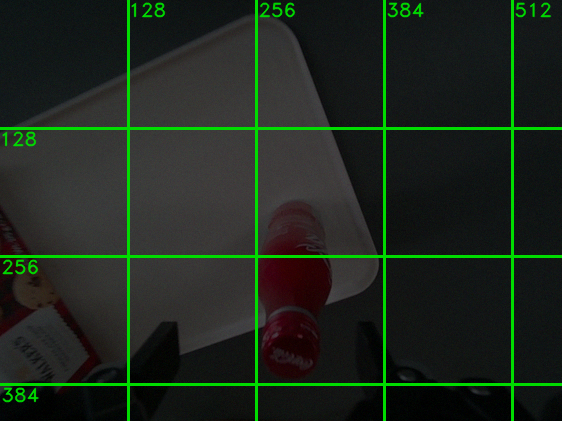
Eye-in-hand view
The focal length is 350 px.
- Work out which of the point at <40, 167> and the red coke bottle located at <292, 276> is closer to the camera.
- the red coke bottle located at <292, 276>
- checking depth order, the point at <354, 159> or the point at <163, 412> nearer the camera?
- the point at <354, 159>
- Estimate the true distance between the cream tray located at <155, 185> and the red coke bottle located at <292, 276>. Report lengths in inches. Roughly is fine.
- about 7 in
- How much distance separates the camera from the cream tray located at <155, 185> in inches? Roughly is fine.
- about 13 in
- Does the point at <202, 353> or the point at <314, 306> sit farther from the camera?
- the point at <202, 353>
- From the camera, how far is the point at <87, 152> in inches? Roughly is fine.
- about 13 in
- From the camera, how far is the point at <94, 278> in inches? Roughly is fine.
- about 14 in
